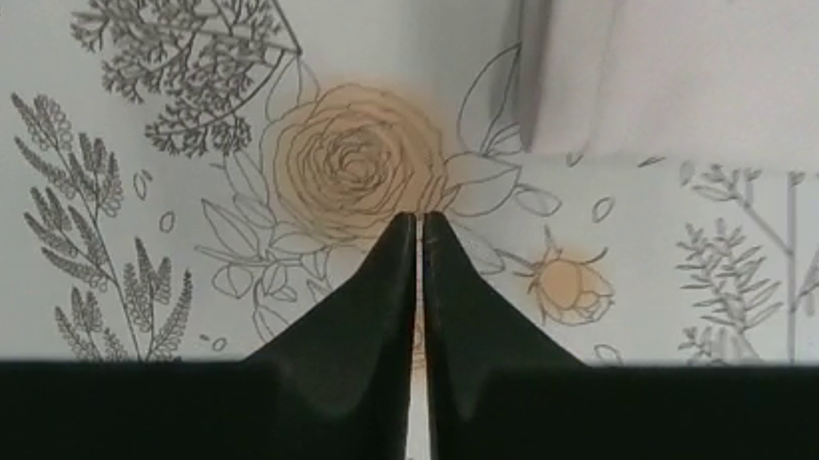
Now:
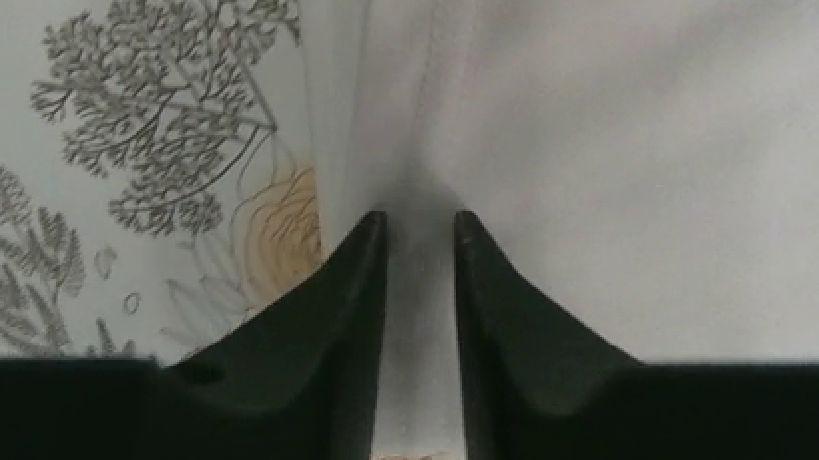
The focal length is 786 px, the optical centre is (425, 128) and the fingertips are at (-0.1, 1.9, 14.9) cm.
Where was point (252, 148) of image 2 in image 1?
[278, 71]
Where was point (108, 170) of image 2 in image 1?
[144, 95]
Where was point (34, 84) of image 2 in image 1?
[74, 15]
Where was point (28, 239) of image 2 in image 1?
[70, 164]
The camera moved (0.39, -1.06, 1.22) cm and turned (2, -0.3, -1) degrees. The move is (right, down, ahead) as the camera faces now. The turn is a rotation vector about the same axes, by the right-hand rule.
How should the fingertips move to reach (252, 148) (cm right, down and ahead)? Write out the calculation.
Match in image 1: (278, 71)
Lens distortion: small
Without the rotation = (278, 71) rotated by (-2, 0.3, 1) degrees = (283, 96)
Shift in y = 96 - 148 = -52 px
Pixels from centre = 96 - 128 = -32 px
Depth = (focal length * move down - pixels from centre * move ahead) / shift = (786 * (-1.06) - (-32) * 1.22) / (-52) = (-833.16 - (-39.04)) / (-52) = -794.12 / (-52) = 15.3 cm
Right of the camera = (x - centre x) * depth / focal length = (252 - 425) * 15.3 / 786 = -3.4 cm
Down from the camera = (y - centre y) * depth / focal length = (148 - 128) * 15.3 / 786 = 0.4 cm
Offset = (right, down, depth) - fingertips = (-3.4, 0.4, 15.3) - (-0.1, 1.9, 14.9) = (-3.3, -1.5, 0.4) cm
If I closed now, would that point be between the fingertips? maybe
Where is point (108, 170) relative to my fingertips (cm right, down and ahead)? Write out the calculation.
Match in image 1: (144, 95)
Lens distortion: small
Without the rotation = (144, 95) rotated by (-2, 0.3, 1) degrees = (149, 118)
Shift in y = 118 - 170 = -52 px
Pixels from centre = 118 - 128 = -10 px
Depth = (focal length * move down - pixels from centre * move ahead) / shift = (786 * (-1.06) - (-10) * 1.22) / (-52) = (-833.16 - (-12.2)) / (-52) = -820.96 / (-52) = 15.8 cm
Right of the camera = (x - centre x) * depth / focal length = (108 - 425) * 15.8 / 786 = -6.4 cm
Down from the camera = (y - centre y) * depth / focal length = (170 - 128) * 15.8 / 786 = 0.8 cm
Offset = (right, down, depth) - fingertips = (-6.4, 0.8, 15.8) - (-0.1, 1.9, 14.9) = (-6.3, -1.1, 0.9) cm
If I closed now, would that point be between the fingertips? no
